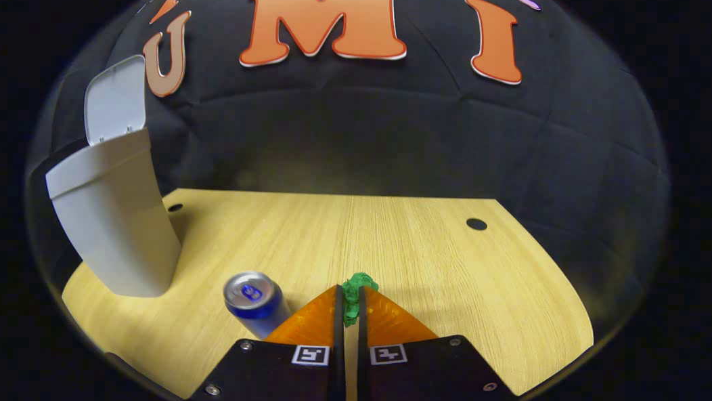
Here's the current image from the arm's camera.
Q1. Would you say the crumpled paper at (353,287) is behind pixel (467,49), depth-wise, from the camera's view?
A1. no

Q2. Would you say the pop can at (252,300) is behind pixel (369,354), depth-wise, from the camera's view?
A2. yes

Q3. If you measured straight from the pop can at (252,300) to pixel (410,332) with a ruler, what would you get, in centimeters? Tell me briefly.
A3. The Euclidean distance from the pop can at (252,300) to pixel (410,332) measures 12.6 centimeters.

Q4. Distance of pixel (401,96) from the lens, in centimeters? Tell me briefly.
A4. In camera coordinates, pixel (401,96) has a depth of 37.6 centimeters.

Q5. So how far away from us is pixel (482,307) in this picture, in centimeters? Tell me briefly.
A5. The range from the camera to pixel (482,307) is 23.3 centimeters.

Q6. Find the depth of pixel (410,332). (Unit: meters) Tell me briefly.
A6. The camera is separated from pixel (410,332) by 0.085 meters.

